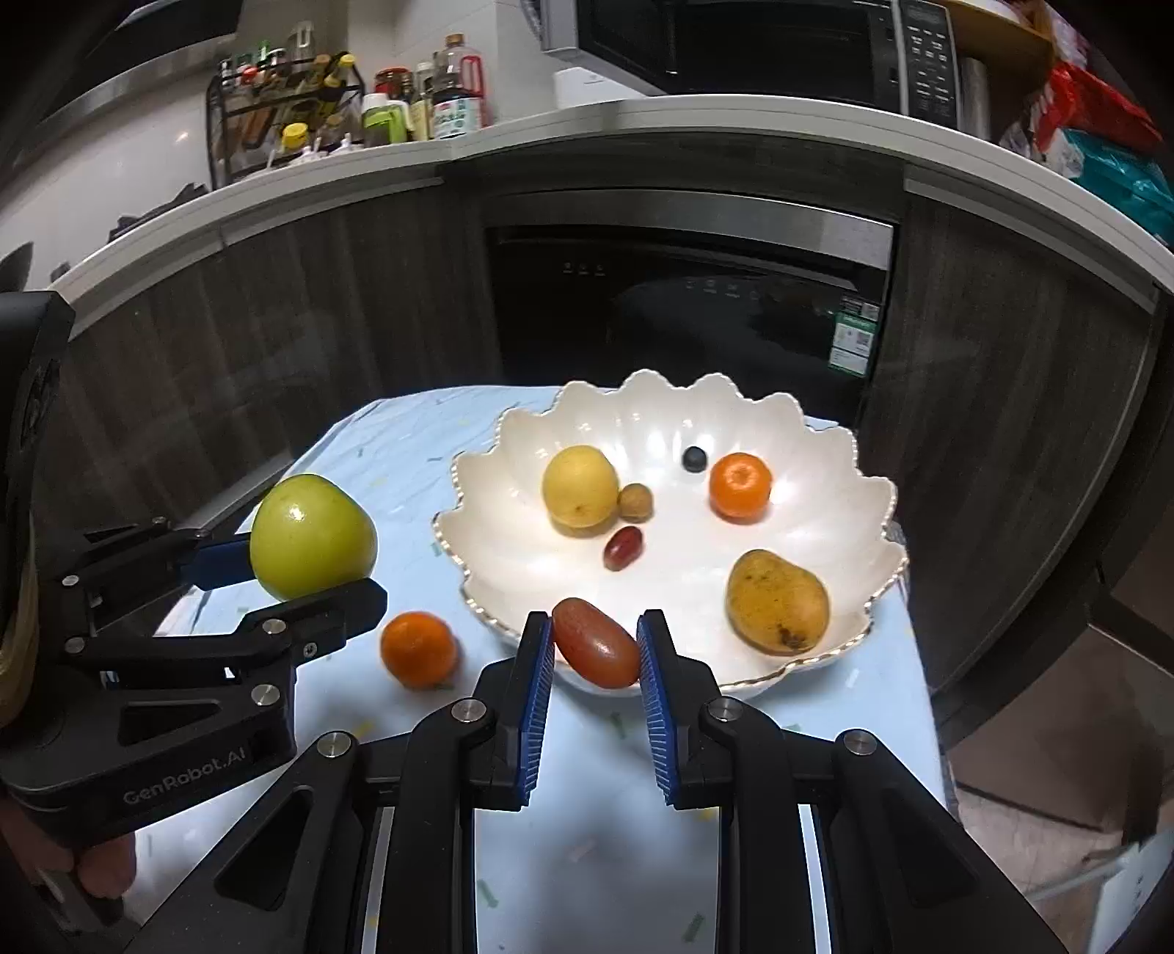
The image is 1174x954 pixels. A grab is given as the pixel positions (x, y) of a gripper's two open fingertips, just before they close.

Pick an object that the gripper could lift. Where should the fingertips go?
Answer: [[588, 573], [655, 537]]

